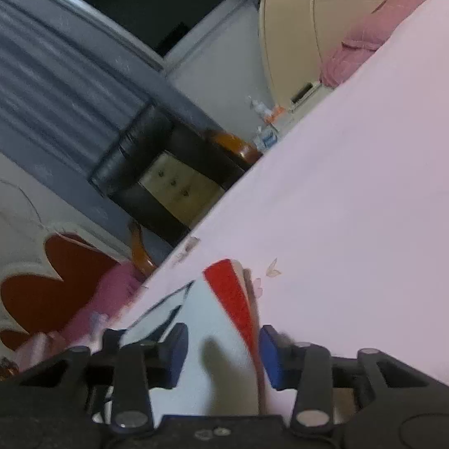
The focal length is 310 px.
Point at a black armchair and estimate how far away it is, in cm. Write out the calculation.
Pixel: (163, 172)
Endpoints: (132, 216), (198, 133)
Size in the image = sqrt((198 - 132)^2 + (216 - 133)^2) = 106 px
Actual size ≈ 43.3 cm
Depth = focal length * actual size / size in the image = 310 * 43.3 / 106 = 126.6 cm
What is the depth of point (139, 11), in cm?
103.7
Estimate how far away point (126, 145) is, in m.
1.143
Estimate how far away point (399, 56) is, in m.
0.199
